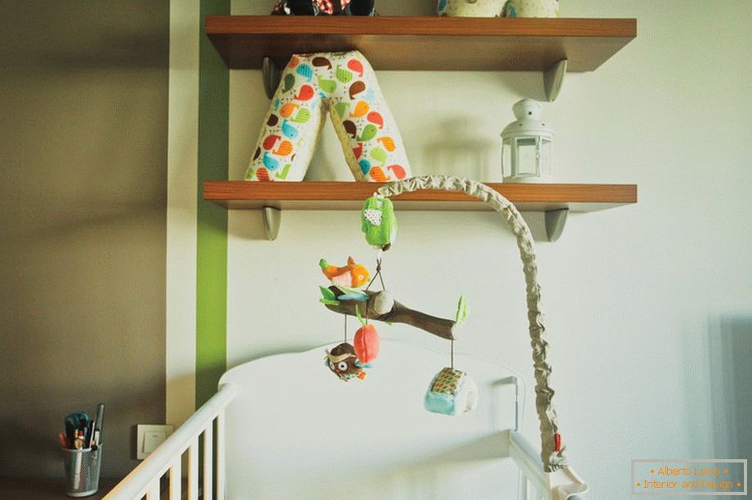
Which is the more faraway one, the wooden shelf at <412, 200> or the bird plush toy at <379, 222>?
wooden shelf
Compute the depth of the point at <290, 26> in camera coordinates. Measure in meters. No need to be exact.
1.9
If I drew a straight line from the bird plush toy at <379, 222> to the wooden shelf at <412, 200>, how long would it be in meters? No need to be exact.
0.4
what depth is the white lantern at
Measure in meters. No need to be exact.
2.1
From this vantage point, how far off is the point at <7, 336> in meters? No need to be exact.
2.2
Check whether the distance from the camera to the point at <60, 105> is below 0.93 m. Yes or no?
No.
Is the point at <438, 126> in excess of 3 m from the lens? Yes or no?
No.
